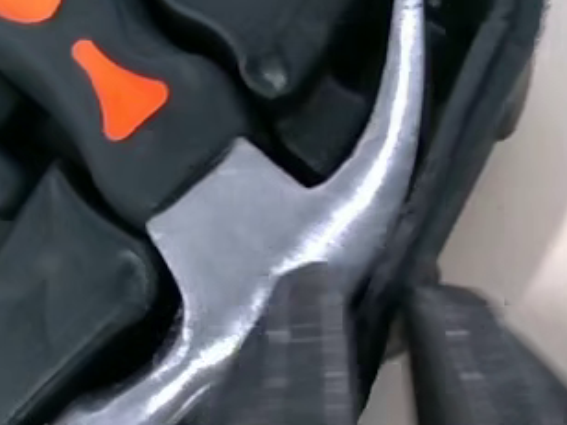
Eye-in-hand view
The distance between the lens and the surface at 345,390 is 2.8 in.
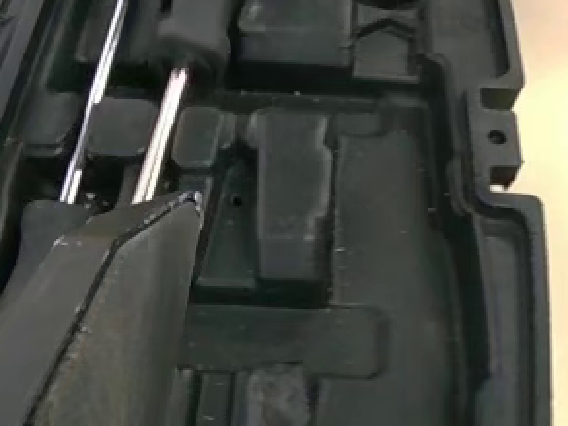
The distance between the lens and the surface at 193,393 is 7.2 in.
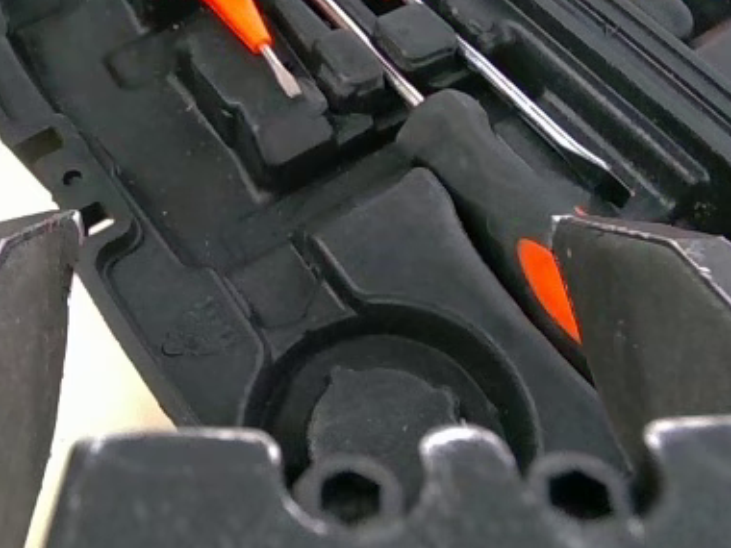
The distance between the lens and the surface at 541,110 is 8.2 in.
